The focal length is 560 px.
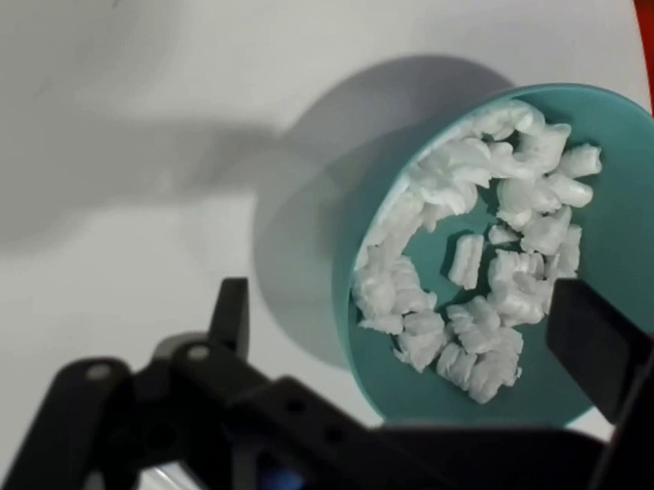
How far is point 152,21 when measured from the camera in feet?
0.744

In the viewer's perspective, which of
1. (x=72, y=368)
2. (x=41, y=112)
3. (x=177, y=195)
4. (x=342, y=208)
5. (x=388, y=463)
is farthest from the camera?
(x=342, y=208)

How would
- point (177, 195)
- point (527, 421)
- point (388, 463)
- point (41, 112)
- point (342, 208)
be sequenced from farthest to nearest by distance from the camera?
point (527, 421) → point (342, 208) → point (177, 195) → point (41, 112) → point (388, 463)

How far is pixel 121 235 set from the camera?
25.3cm

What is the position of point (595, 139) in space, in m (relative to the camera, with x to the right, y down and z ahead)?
(0.128, -0.051, 0.274)

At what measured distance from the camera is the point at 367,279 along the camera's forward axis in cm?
28.5

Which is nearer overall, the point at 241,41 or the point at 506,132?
the point at 241,41

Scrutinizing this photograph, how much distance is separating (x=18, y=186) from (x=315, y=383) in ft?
0.605

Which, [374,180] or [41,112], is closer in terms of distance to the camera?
[41,112]

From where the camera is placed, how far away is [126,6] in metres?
0.222

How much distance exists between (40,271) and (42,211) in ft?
0.094

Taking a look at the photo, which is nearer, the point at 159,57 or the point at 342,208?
the point at 159,57

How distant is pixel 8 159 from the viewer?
0.227 metres

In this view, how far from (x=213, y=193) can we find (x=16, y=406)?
5.63 inches

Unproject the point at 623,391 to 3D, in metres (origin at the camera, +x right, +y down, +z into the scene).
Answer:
(0.066, 0.033, 0.131)

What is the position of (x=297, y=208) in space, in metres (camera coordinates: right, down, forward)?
(-0.015, -0.018, 0.277)

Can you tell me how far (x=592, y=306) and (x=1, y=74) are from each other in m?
0.225

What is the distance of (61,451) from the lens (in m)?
0.086

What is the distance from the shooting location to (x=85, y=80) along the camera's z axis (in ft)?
0.742

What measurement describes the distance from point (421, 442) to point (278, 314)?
0.207 metres

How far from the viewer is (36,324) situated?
0.255 m

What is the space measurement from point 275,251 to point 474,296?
12.0 cm

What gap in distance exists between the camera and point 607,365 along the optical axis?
135mm
